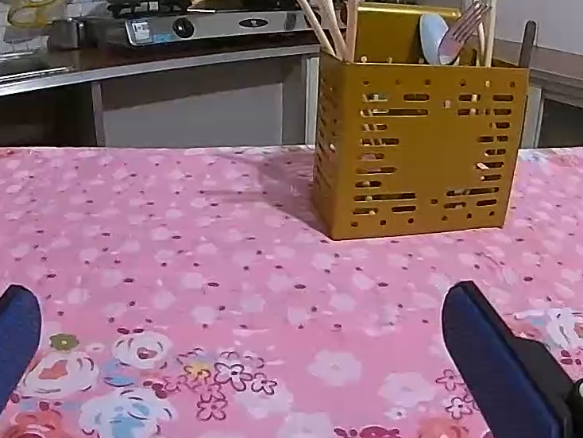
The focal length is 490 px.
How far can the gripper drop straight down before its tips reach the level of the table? 10.0 centimeters
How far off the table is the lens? 17.9 centimeters
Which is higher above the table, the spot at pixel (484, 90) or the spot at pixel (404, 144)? the spot at pixel (484, 90)
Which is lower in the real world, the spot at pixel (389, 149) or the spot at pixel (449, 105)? the spot at pixel (389, 149)
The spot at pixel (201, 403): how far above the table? 0.0 centimeters
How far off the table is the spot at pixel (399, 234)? 0.0 centimeters
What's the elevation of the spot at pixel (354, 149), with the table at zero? 6.5 centimeters
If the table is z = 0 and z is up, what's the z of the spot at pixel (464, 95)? 10.4 centimeters
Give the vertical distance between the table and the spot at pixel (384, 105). 9.6 centimeters
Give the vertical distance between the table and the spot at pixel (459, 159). 5.5 centimeters
